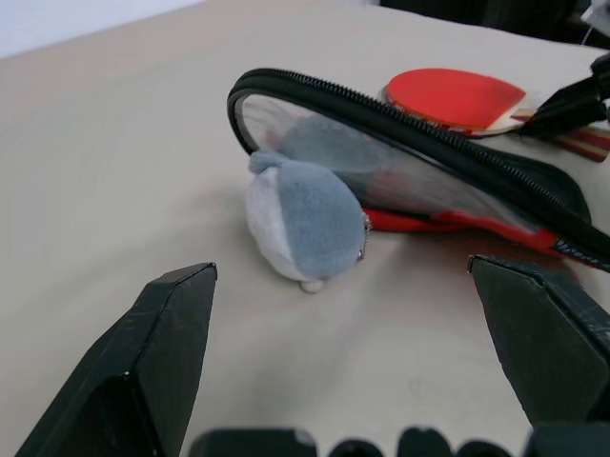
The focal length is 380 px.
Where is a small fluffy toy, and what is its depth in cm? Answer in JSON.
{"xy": [308, 223], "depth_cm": 20.0}
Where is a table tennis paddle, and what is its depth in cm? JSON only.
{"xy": [475, 105], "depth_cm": 41.9}
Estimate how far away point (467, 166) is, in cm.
16.3
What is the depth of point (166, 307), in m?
0.07
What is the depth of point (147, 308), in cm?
7.1
